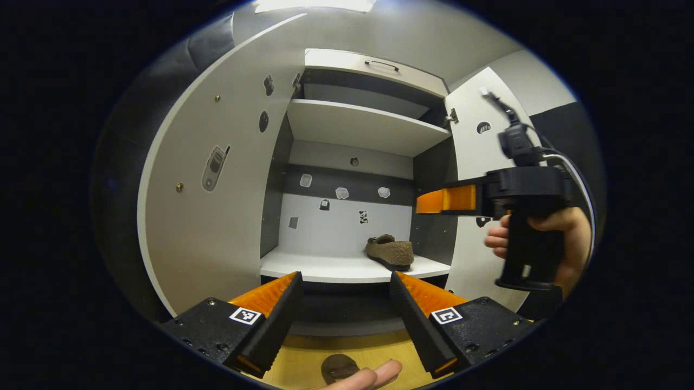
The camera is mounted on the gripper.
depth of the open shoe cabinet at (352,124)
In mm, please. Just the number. 458
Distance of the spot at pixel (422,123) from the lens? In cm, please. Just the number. 41
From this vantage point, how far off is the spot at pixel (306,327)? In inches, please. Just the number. 12
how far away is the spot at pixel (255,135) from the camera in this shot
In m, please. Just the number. 0.20
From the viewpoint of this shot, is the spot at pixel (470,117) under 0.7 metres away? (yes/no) Yes
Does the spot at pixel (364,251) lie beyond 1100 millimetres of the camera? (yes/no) No
